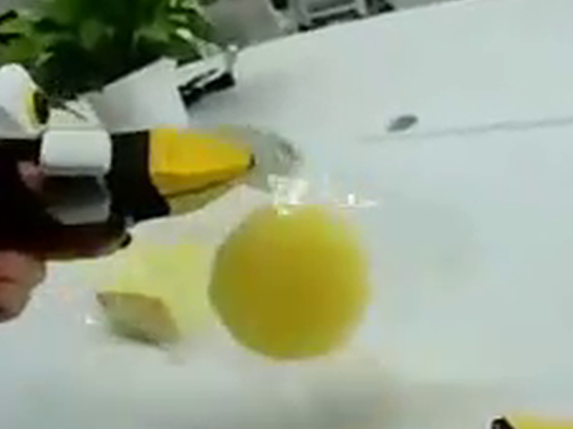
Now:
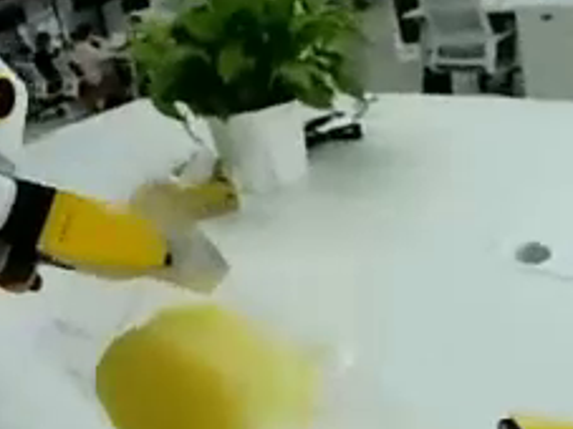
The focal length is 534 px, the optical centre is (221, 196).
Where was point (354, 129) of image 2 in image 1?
[227, 78]
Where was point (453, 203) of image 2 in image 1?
[325, 108]
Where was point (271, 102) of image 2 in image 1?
[139, 64]
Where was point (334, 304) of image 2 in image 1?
[229, 211]
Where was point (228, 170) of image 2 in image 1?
hidden
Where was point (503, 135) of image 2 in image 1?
[366, 46]
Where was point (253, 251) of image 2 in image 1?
hidden
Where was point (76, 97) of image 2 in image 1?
out of view
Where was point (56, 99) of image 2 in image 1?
out of view
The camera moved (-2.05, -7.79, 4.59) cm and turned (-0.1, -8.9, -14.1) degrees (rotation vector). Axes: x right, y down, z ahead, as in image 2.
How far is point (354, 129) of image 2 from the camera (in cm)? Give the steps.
Match in image 1: (227, 78)
Lens distortion: small
Corrected for the turn = (227, 78) rotated by (0.1, 8.9, 14.1) degrees = (339, 90)
Disparity in y = 90 - 129 = -39 px
Pixels from centre = 90 - 196 = -106 px
Depth = (focal length · move down - pixels from centre · move ahead) / disparity = (534 · (-7.79) - (-106) · 4.59) / (-39) = (-4159.86 - (-486.54)) / (-39) = -3673.32 / (-39) = 94.2 cm
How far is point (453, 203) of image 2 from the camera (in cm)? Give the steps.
Match in image 1: (325, 108)
Lens distortion: too large to triangulate
Estimated depth ≈ 63.3 cm
